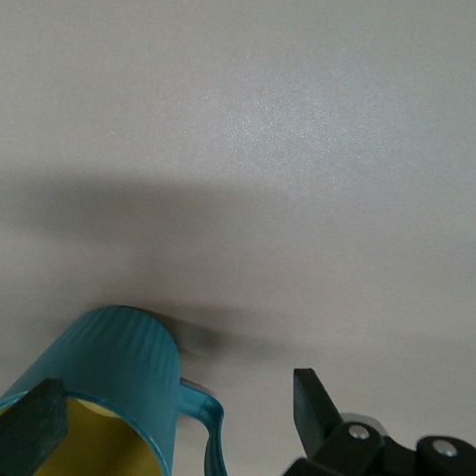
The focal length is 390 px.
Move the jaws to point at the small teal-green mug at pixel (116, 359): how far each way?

Left 1.2 inches, up 0.1 inches

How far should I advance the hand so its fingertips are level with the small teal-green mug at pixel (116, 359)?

About 0.6 inches

